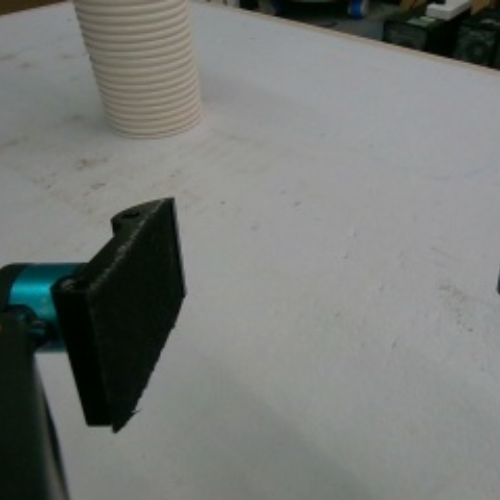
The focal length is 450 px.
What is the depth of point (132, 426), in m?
0.169
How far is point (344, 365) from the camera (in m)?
0.189
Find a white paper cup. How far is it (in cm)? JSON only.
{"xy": [136, 30], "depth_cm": 28.6}
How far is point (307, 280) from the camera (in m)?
0.226
